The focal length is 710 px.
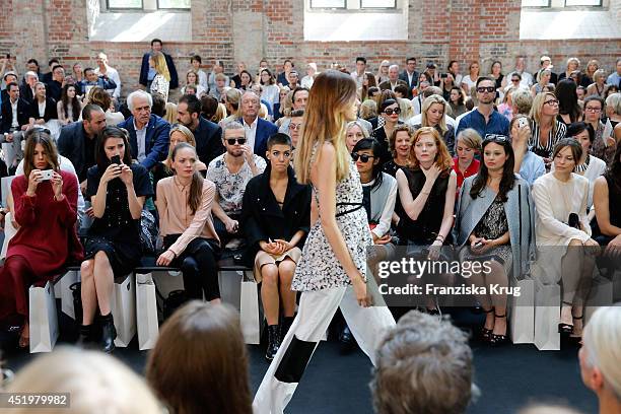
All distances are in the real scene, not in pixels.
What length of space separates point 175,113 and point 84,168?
1541 mm

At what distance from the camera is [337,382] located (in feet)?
15.1

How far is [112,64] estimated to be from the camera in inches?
583

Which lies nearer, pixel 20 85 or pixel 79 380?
pixel 79 380

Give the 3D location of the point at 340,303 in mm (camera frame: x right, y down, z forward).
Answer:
(162, 526, 3828)

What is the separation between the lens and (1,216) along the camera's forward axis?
5.63 m

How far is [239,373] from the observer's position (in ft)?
6.51

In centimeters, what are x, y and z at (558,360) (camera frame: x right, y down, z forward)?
(172, 106, 489)

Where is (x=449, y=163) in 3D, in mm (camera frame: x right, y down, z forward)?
(1079, -336, 5496)

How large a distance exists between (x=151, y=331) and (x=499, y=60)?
11.3 metres

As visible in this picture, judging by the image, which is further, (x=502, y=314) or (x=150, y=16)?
(x=150, y=16)

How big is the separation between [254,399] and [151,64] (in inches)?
409

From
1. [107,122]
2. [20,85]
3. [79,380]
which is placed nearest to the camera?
[79,380]

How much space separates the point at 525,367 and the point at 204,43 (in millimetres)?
11407

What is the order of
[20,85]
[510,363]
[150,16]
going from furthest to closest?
1. [150,16]
2. [20,85]
3. [510,363]

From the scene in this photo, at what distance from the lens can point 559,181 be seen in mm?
5340

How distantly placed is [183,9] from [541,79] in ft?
24.5

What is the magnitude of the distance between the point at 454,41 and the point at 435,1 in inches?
34.6

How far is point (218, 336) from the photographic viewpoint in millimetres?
1937

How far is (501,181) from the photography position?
5.25m

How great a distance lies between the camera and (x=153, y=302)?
5.19m

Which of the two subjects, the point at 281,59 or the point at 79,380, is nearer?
the point at 79,380

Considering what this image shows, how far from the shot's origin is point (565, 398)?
436 centimetres
